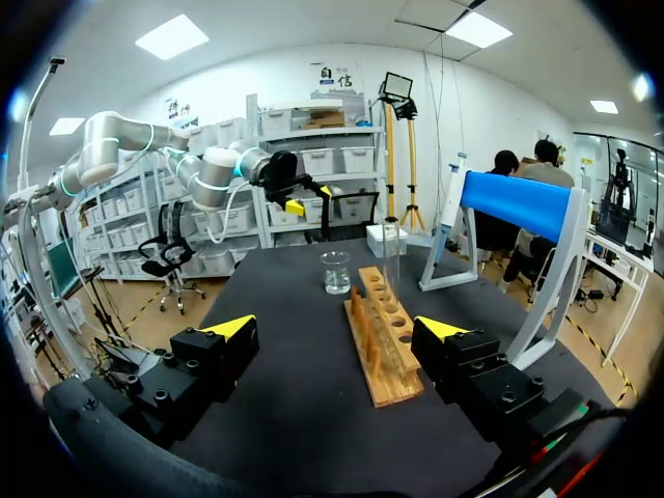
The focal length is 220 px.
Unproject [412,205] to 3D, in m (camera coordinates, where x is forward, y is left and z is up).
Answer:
(2.058, -0.751, 0.369)

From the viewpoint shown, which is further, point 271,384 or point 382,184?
point 382,184

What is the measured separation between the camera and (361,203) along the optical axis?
1.758 meters

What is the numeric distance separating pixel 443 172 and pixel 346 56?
6.082 feet

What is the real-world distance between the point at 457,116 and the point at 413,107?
1.074m

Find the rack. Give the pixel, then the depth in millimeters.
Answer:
[381,342], 259 millimeters

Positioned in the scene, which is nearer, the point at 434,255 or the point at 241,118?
the point at 434,255

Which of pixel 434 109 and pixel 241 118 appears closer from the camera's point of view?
pixel 241 118

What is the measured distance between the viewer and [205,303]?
1712 millimetres

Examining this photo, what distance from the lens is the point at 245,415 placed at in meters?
0.206

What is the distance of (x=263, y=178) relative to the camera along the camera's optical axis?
53.2cm

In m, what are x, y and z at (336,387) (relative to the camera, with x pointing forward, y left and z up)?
(0.258, 0.000, -0.201)

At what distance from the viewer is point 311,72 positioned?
6.237 ft

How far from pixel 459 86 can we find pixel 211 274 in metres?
3.823

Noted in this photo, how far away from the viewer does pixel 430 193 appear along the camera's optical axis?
2454mm

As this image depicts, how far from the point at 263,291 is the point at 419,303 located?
1.220 feet

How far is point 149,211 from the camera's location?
1.742 metres

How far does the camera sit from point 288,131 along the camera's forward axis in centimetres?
169.3
